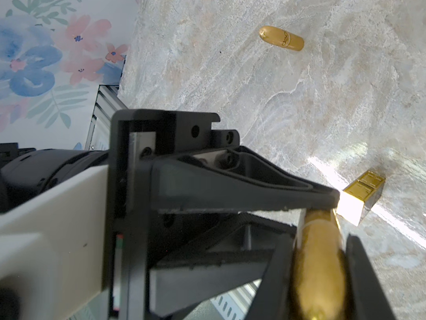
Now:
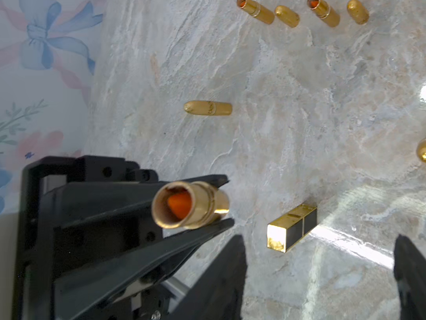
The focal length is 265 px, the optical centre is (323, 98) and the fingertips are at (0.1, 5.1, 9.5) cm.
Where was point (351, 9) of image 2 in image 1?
out of view
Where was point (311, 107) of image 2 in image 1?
[405, 68]
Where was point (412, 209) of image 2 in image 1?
out of view
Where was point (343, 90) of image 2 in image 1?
out of view
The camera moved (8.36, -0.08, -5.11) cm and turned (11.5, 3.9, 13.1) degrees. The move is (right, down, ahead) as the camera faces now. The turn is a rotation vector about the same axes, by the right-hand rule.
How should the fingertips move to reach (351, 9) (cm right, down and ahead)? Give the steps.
Same point in image 1: out of view, so can't triangulate
Estimated depth ≈ 29.4 cm
Right of the camera ≈ 3.1 cm
Down from the camera ≈ -9.2 cm
Offset = (right, down, depth) − fingertips = (3.1, -9.2, 29.4) − (0.1, 5.1, 9.5) = (3.0, -14.3, 19.9) cm
Would closing now pinch that exact spot? no
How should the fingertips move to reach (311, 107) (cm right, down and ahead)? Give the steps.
Same point in image 1: (405, 68)
Lens distortion: small
Without the rotation = (405, 68) rotated by (-11.5, -3.9, -13.1) degrees = (382, 106)
Parallax in x = 382 − 311 = 71 px
Pixels from centre = 382 − 323 = 59 px
Depth = (focal length × move right − pixels from centre × move ahead) / parallax = (265 × 8.36 − 59 × (-5.11)) / 71 = (2215.4 − (-301.49)) / 71 = 2516.89 / 71 = 35.4 cm
Right of the camera = (x − centre x) × depth / focal length = (311 − 323) × 35.4 / 265 = -1.6 cm
Down from the camera = (y − centre y) × depth / focal length = (107 − 98) × 35.4 / 265 = 1.2 cm
Offset = (right, down, depth) − fingertips = (-1.6, 1.2, 35.4) − (0.1, 5.1, 9.5) = (-1.7, -3.9, 25.9) cm
Would closing now pinch that exact spot? no
